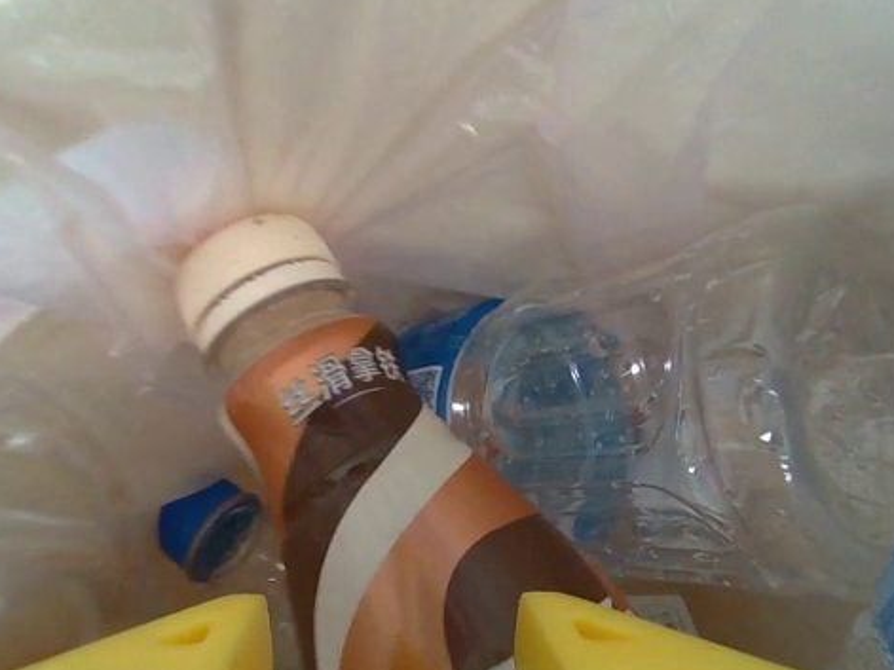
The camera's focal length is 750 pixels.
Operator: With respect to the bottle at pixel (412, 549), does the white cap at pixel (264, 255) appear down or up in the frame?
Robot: Up
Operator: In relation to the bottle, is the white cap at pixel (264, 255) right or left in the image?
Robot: Left
